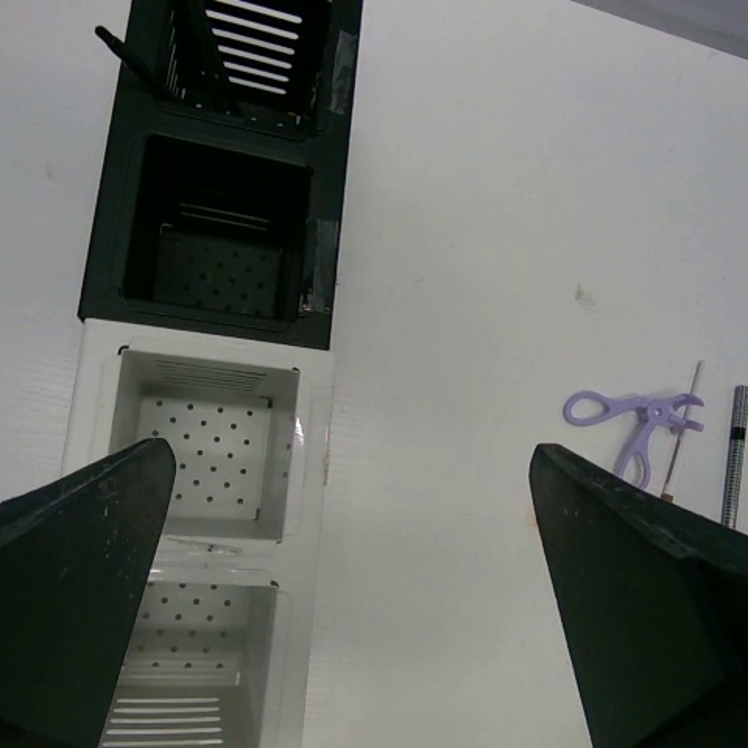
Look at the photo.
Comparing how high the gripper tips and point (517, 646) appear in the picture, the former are higher.
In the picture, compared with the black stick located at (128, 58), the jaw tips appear lower.
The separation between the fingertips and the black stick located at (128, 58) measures 20 centimeters.
